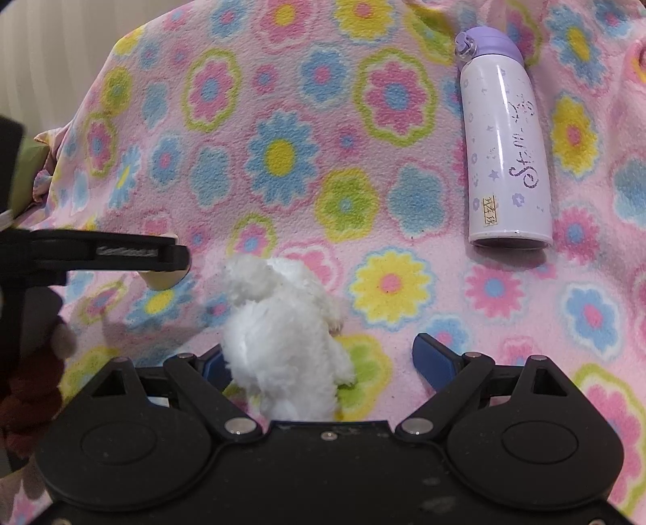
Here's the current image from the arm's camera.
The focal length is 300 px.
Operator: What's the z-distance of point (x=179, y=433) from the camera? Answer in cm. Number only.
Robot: 4.9
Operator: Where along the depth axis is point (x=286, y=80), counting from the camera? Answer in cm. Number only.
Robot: 21.4
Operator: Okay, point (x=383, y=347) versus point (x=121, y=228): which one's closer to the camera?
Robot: point (x=383, y=347)
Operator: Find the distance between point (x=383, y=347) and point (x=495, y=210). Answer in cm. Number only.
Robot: 11.0
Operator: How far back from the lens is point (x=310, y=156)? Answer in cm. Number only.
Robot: 22.9
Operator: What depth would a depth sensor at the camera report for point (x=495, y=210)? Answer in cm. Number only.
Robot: 16.8
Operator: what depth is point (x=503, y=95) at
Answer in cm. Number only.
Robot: 16.5
